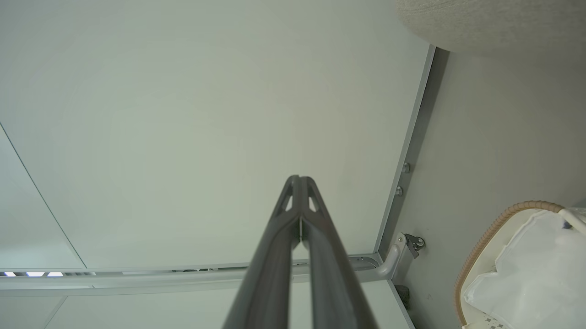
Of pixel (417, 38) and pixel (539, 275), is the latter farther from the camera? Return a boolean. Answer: false
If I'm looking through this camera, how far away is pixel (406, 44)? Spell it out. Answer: fifty-eight centimetres
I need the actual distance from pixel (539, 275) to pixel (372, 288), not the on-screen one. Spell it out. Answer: fifty-three centimetres
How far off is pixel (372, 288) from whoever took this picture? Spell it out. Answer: seventy-nine centimetres
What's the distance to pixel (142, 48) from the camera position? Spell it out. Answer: fifty-three centimetres
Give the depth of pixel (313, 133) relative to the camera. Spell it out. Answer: sixty-eight centimetres
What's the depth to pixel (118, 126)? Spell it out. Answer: sixty centimetres
